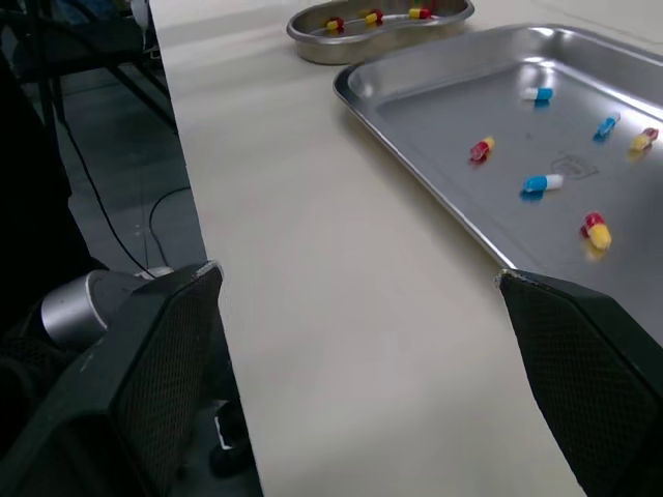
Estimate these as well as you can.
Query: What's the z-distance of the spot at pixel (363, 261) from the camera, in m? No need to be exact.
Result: 0.19 meters
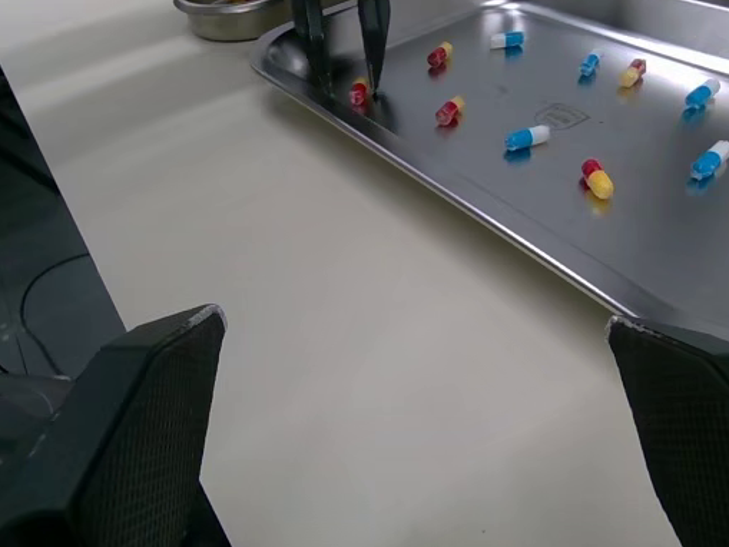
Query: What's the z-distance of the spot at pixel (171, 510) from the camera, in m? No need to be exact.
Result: 0.07 meters
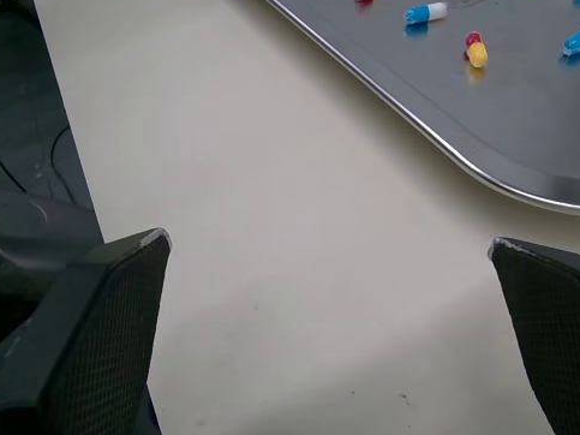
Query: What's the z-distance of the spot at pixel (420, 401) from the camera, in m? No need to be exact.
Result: 0.12 meters
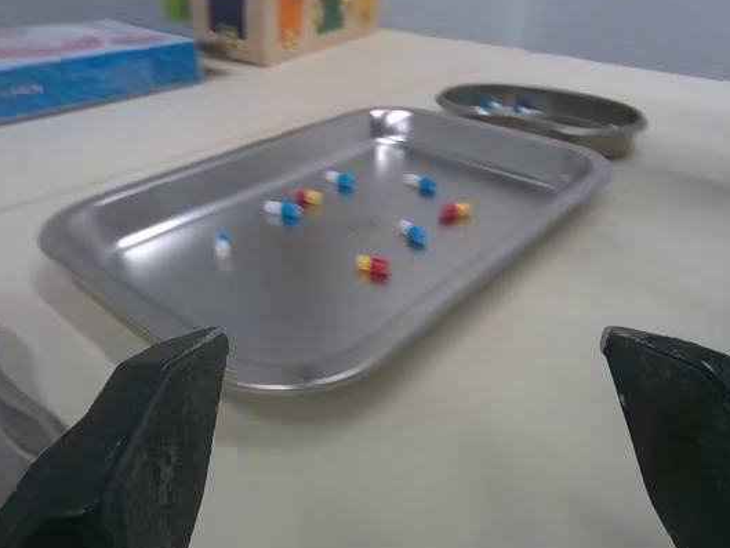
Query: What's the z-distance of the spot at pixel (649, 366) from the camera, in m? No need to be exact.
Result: 0.09 meters
